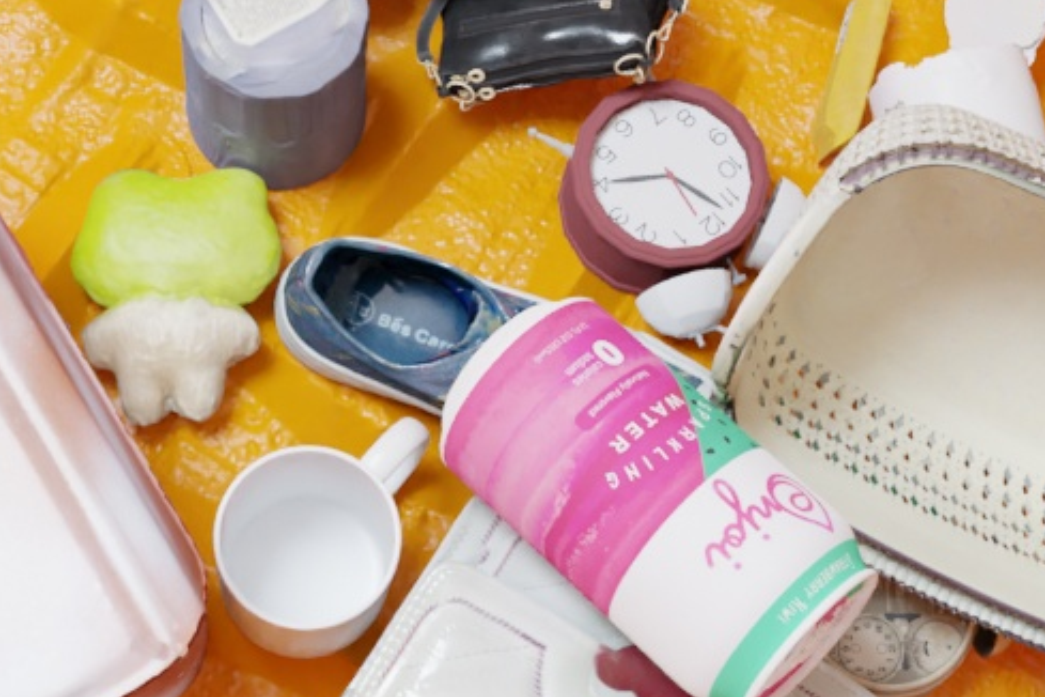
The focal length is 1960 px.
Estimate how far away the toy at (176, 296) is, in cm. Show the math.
Endpoints: (150, 171), (150, 426)
Physical size ~ 11.2 cm
Apparent size = 426 - 171 = 255 px
Depth = focal length * physical size / apparent size = 1960 * 11.2 / 255 = 86.1 cm
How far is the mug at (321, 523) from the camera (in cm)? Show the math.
Endpoints: (312, 445), (312, 659)
Physical size ~ 8.9 cm
Apparent size = 659 - 445 = 214 px
Depth = focal length * physical size / apparent size = 1960 * 8.9 / 214 = 81.5 cm
